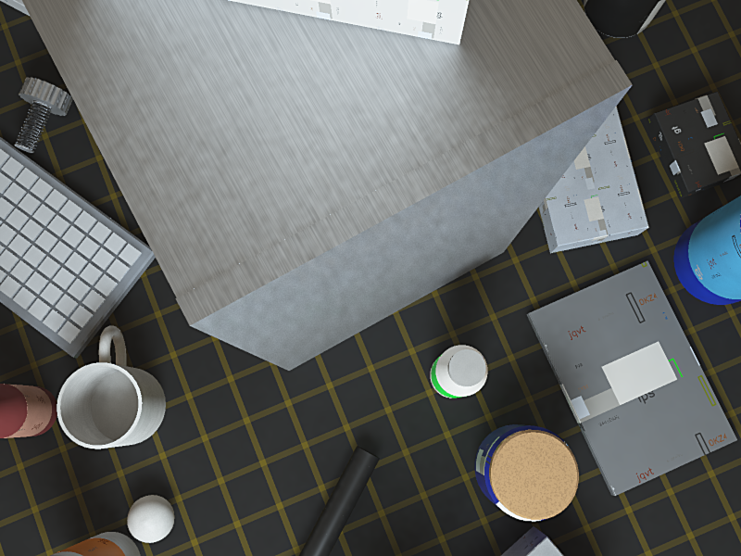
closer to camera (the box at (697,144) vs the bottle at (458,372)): the bottle
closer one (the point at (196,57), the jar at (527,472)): the point at (196,57)
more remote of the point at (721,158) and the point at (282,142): the point at (721,158)
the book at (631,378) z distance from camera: 80 centimeters
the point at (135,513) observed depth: 76 centimeters
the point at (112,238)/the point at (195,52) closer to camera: the point at (195,52)
